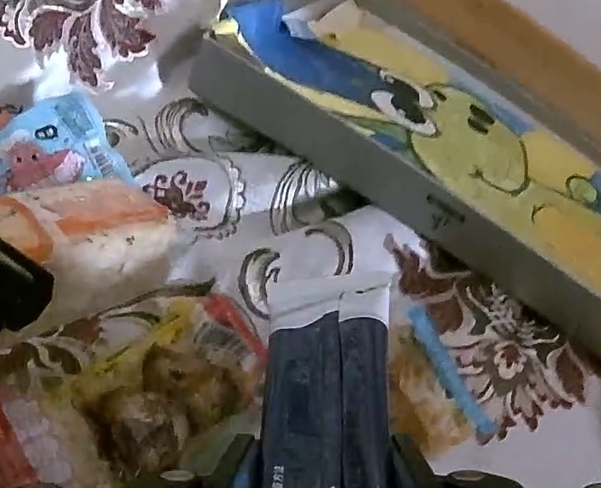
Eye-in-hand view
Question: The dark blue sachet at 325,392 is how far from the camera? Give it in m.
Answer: About 0.150 m.

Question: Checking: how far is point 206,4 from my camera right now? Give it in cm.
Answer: About 40.1 cm.

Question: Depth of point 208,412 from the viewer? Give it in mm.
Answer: About 218 mm.

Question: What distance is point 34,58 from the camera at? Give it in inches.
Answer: About 12.4 in.

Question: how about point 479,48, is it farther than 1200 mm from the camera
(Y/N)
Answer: N.

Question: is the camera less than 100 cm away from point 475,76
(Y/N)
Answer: Y.

